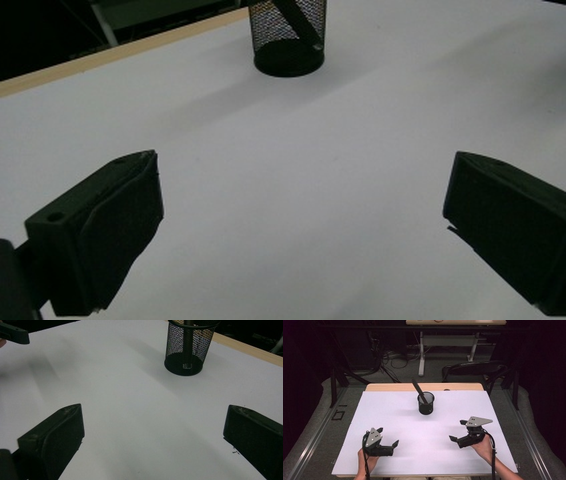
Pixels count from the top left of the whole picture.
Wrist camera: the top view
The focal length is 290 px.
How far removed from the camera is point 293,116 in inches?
10.65

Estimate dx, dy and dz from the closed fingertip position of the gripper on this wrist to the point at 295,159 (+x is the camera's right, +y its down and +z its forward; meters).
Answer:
(0.000, -0.003, 0.122)

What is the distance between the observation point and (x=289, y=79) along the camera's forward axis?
31.5 cm

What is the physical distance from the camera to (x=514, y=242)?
0.192ft

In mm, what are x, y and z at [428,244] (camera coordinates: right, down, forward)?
(89, 52, 178)

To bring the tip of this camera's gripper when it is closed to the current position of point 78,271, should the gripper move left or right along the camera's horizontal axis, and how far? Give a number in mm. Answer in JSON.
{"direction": "left", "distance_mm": 52}

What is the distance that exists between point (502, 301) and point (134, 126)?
30.2cm

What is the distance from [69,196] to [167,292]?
0.123m

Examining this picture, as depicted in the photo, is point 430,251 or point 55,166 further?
point 55,166

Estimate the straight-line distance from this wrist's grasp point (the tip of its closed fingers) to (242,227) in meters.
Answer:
0.099

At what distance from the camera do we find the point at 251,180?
220 mm

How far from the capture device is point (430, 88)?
0.961ft

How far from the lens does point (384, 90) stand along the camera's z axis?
0.294 m

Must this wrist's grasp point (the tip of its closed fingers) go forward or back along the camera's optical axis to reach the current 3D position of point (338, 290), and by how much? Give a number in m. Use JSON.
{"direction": "forward", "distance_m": 0.051}

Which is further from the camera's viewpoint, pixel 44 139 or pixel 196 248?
pixel 44 139

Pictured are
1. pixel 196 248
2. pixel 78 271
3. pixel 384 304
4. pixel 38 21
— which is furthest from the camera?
pixel 38 21

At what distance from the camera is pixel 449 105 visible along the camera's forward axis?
27.1 centimetres

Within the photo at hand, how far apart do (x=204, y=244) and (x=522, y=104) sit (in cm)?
30.5

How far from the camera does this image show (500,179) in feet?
0.199

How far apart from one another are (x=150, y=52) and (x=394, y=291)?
38.4 centimetres

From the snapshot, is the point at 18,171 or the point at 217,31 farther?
the point at 217,31

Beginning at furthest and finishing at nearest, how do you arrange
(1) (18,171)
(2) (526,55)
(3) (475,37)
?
1. (3) (475,37)
2. (2) (526,55)
3. (1) (18,171)

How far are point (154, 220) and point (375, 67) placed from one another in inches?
12.08

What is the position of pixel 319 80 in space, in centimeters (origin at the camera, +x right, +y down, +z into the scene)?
(3.9, -8.6, 31.1)

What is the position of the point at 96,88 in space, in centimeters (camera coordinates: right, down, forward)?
(-20.8, -8.0, 32.1)

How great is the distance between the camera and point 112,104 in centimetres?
29.8

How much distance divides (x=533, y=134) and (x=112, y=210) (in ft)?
1.005
